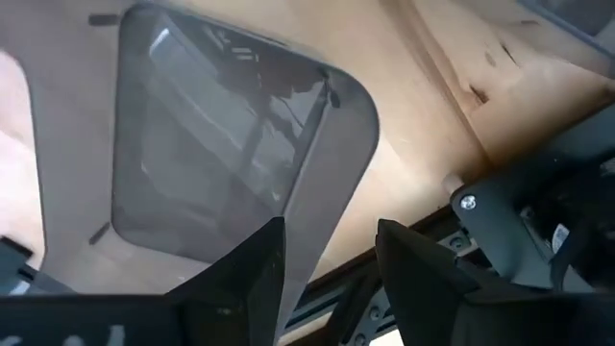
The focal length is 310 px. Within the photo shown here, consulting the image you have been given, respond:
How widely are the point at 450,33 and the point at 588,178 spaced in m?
0.106

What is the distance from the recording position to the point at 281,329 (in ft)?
0.907

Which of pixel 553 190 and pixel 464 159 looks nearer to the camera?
pixel 553 190

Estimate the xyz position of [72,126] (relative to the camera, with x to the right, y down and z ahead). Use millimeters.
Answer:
(-147, -31, 194)

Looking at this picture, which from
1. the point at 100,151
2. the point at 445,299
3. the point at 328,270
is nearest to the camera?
the point at 445,299

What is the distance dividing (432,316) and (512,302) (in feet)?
0.086

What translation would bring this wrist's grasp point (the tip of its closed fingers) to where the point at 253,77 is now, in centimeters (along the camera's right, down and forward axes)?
(-4.1, -7.5, 7.1)

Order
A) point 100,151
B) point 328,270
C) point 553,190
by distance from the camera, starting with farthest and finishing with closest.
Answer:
point 328,270
point 100,151
point 553,190

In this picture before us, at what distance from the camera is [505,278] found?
8.61 inches

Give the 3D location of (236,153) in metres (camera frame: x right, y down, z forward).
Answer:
(-0.045, -0.014, 0.205)

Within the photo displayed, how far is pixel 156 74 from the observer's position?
0.179 metres

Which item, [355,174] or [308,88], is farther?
[355,174]

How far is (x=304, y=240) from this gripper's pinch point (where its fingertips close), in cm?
13.8

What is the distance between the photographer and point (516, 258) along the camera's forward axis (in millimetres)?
213

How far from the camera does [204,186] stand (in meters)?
0.217

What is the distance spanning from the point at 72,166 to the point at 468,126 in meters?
0.263

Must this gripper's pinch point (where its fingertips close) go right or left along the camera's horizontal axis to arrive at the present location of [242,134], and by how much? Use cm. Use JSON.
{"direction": "left", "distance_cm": 5.0}

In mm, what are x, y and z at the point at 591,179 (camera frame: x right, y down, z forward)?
(149, 2, 160)

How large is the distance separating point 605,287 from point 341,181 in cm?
14.8

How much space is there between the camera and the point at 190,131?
0.645 feet

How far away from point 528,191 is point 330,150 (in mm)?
124

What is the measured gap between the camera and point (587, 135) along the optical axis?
0.171 meters

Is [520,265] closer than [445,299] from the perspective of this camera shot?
No

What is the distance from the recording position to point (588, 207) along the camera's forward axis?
0.157 meters

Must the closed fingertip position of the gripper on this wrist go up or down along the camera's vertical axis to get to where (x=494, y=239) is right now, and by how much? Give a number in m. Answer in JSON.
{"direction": "down", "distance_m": 0.025}

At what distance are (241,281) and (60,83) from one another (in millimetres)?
192

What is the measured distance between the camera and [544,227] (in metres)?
0.193
